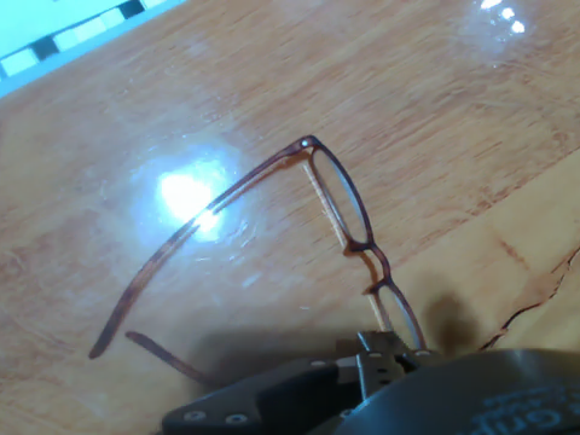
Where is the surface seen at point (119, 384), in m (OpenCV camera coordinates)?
(-0.077, 0.075, 0.245)

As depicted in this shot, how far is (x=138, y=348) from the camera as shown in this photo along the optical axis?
248 millimetres

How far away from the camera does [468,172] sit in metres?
0.282

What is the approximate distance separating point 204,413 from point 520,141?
237 mm

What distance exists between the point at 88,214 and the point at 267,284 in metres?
0.089

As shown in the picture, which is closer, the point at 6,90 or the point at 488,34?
the point at 6,90

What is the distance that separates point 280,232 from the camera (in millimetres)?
263

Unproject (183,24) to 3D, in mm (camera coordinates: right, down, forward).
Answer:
(-52, -94, 266)

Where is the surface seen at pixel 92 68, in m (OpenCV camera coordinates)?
(-0.093, -0.070, 0.257)

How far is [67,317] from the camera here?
0.245 m

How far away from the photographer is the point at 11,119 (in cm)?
24.9

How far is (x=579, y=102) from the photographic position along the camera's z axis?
0.296 meters

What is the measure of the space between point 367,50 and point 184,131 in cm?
10.2

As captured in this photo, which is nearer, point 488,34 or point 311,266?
point 311,266

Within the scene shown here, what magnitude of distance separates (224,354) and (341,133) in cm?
12.1

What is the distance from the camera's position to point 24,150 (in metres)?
0.249

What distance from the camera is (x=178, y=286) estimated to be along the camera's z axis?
254 millimetres

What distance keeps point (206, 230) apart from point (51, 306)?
7.6 centimetres

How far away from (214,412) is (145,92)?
18.5 centimetres

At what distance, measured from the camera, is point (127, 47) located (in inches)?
10.26

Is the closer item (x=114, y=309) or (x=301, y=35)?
(x=114, y=309)
